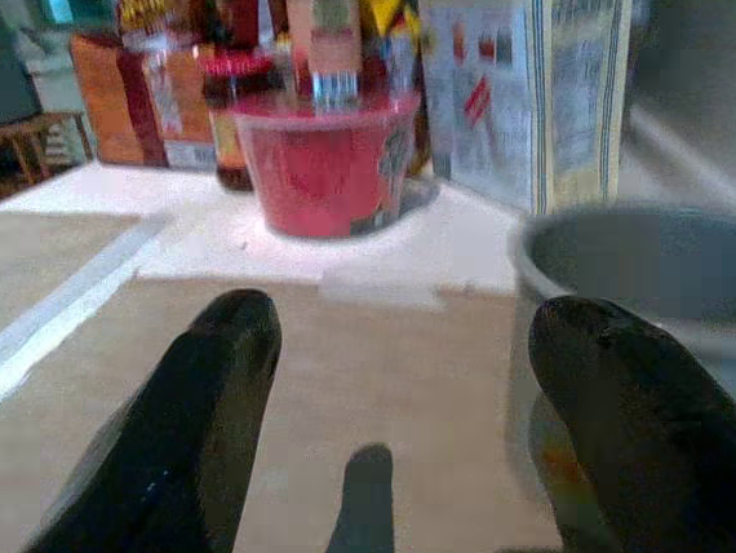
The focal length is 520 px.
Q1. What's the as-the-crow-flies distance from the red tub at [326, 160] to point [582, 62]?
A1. The red tub at [326, 160] and point [582, 62] sit about 0.172 m from each other.

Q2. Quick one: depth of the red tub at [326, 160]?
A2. Measured from the camera, the red tub at [326, 160] is 0.323 m away.

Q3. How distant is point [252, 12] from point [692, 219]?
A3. The direct distance between point [692, 219] and point [252, 12] works out to 0.394 m.

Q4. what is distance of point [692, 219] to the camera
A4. Point [692, 219] is at a depth of 0.164 m.

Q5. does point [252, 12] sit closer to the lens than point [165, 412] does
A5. nope

